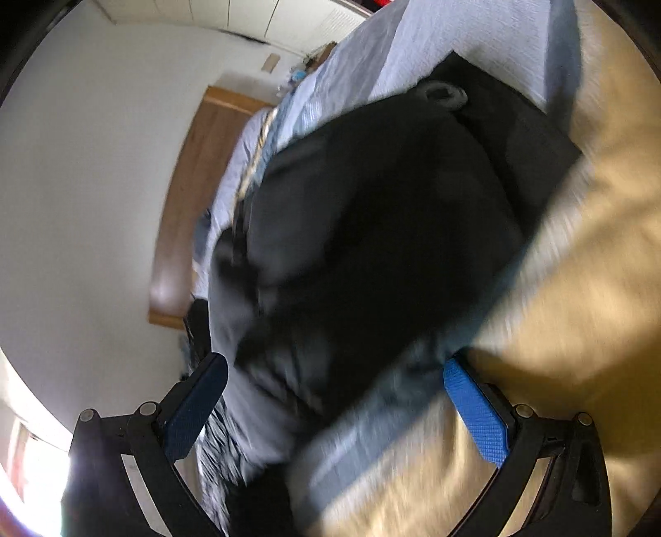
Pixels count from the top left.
Question: How much farther from the camera is the point at <148, 370> than the point at <240, 130>? Report lengths in meters.
Answer: About 0.32 m

Question: is the point at <224, 113> more distant from the lens than the point at <124, 348>
Answer: No

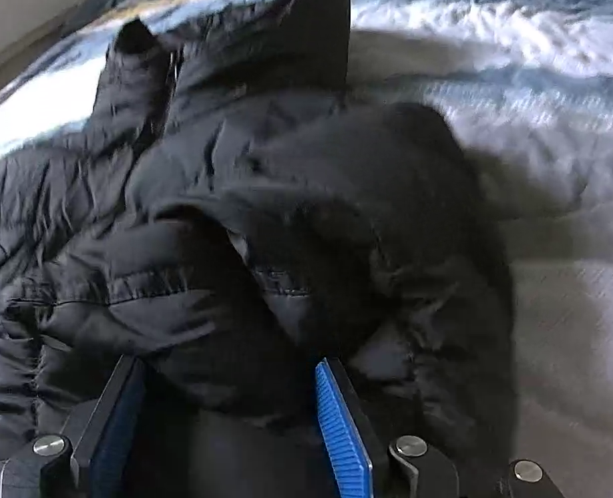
Question: How much farther from the camera is the point at <89, 103> than the point at <139, 179>? Report lengths in meters.
Answer: About 0.27 m

Question: is the point at <270, 132> more distant from the lens than the point at <17, 333>
Answer: Yes

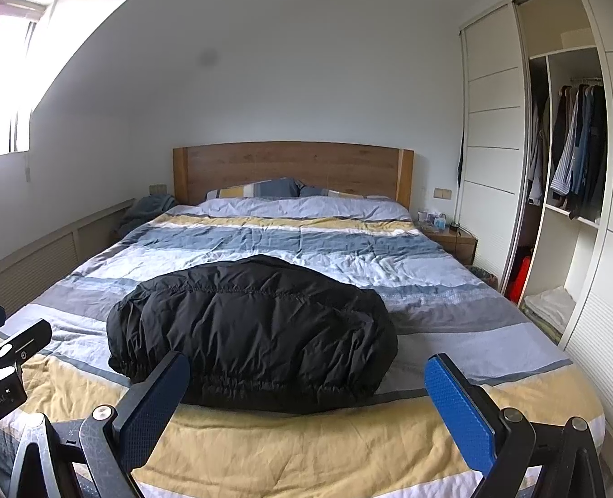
Question: How much farther from the camera is the point at <433, 203> than the point at <311, 396>? Report lengths in meters.
Answer: About 1.73 m

Question: is the point at <544, 263> more distant from the lens than the point at <378, 143>
Answer: No

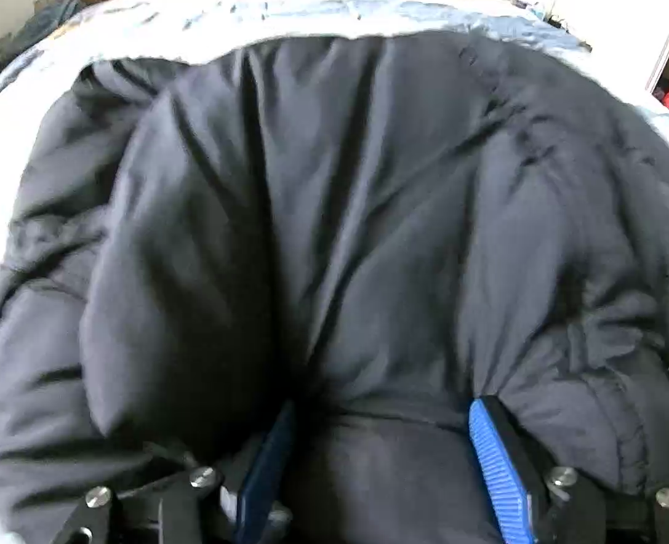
Question: How much farther from the camera is the point at <303, 486> than the point at <543, 485>? Report lengths in meters.
Answer: About 0.04 m

